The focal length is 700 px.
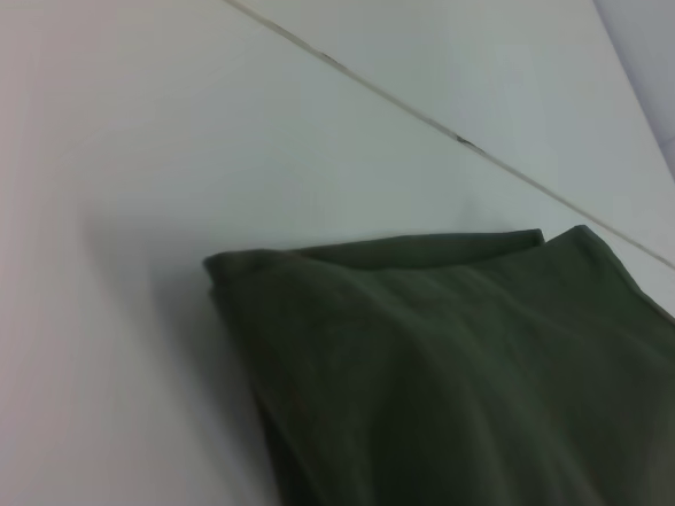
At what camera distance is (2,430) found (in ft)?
0.47

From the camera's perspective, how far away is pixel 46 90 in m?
0.19

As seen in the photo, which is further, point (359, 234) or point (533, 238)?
point (533, 238)

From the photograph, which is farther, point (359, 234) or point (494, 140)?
point (494, 140)

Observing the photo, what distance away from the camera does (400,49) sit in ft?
1.27

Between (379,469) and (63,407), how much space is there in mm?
93

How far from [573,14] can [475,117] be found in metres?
0.41

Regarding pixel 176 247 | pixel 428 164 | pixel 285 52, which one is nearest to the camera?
pixel 176 247

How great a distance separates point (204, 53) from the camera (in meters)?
0.26

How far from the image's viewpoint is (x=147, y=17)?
24.0cm

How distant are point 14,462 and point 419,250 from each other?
0.626ft

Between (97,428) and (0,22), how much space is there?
0.375 ft

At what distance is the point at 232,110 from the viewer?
0.824 feet

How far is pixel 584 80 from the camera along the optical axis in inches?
26.40

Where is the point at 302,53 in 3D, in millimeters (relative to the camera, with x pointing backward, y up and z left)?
(-309, 88, 15)

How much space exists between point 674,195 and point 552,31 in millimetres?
222

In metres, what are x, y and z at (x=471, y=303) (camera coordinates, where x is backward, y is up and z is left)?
(-0.295, -0.021, -0.056)

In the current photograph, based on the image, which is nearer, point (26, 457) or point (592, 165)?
point (26, 457)

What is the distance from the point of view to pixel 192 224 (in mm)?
209

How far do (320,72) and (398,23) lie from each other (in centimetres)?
11.0

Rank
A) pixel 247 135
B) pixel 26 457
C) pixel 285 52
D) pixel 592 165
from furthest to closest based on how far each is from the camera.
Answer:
pixel 592 165 → pixel 285 52 → pixel 247 135 → pixel 26 457

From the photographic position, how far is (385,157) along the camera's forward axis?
32.2 centimetres

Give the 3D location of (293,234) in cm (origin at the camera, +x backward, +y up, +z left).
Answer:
(-24.2, 0.6, 1.5)
